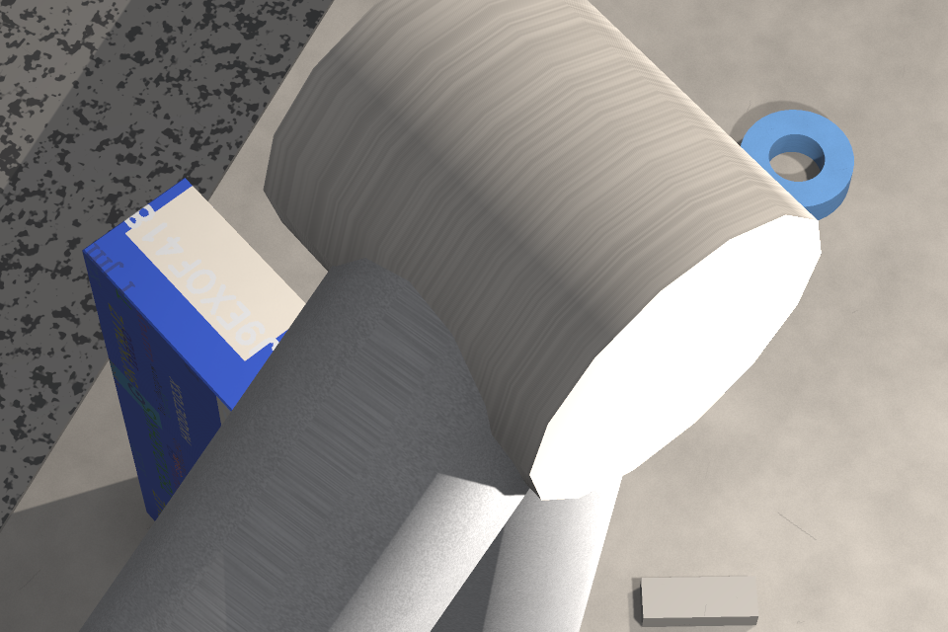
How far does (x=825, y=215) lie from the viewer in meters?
1.515

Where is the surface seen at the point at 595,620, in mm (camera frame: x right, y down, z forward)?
(64, 160, 1398)

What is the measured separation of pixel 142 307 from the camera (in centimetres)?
116.5

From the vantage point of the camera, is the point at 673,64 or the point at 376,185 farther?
the point at 673,64

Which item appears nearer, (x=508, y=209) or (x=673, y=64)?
(x=508, y=209)

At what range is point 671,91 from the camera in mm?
726

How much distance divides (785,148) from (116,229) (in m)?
0.490

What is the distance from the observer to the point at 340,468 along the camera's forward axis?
0.704m

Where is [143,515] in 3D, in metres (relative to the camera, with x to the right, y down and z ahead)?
(-0.177, 0.107, 1.425)

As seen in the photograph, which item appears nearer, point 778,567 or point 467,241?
point 467,241

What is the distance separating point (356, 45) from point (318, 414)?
99 mm

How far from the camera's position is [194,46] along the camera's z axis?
8.179ft

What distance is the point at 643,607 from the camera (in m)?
1.388

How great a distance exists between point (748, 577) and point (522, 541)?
1.957 ft

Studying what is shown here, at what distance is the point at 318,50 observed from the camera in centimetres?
157.0

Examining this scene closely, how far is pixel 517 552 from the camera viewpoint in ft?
2.703

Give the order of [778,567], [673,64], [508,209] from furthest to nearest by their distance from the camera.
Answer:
1. [673,64]
2. [778,567]
3. [508,209]

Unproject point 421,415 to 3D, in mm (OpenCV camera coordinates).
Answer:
(-14, 26, 704)

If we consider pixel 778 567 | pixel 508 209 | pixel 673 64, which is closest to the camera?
pixel 508 209

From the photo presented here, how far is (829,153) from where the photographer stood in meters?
1.515

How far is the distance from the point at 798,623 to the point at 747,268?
72.1 centimetres

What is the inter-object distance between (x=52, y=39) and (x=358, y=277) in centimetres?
183.2

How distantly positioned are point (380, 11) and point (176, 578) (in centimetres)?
16.2
